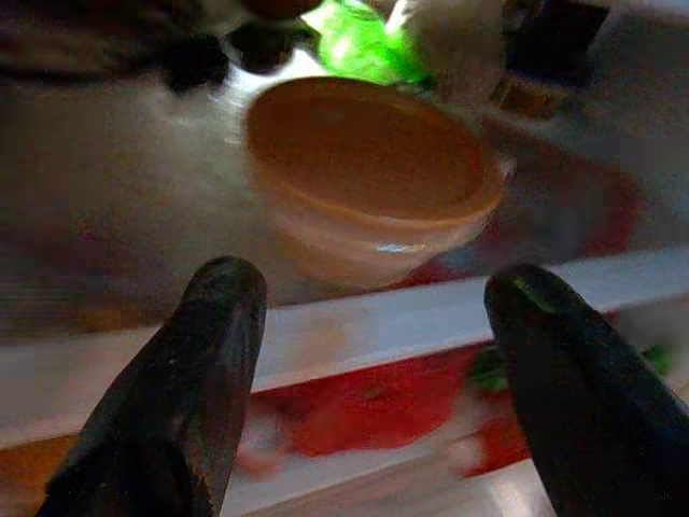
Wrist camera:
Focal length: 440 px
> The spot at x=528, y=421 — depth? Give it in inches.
About 3.3 inches.
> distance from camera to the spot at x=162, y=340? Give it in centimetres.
About 6.7 centimetres.
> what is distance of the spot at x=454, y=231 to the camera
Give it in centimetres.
About 18.1 centimetres.
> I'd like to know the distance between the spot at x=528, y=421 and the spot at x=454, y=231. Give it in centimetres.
About 10.5 centimetres.
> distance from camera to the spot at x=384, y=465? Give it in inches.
About 14.3 inches.
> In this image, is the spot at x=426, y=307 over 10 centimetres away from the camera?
Yes.
